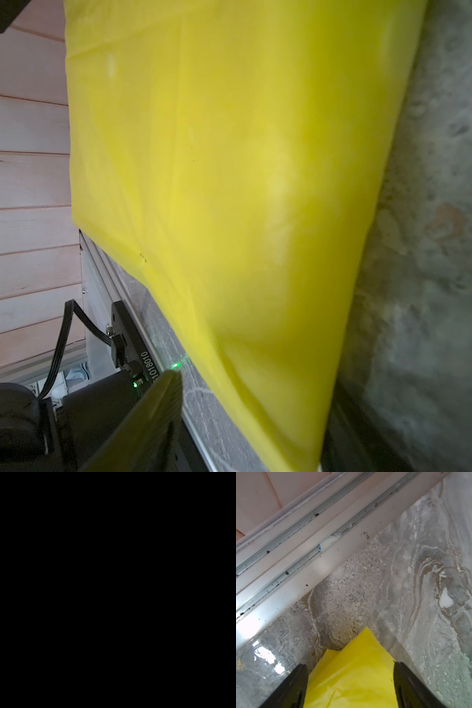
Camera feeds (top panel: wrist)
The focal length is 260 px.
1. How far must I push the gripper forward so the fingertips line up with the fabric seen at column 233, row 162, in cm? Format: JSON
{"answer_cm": 1.2}
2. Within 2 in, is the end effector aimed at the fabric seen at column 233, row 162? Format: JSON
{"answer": false}
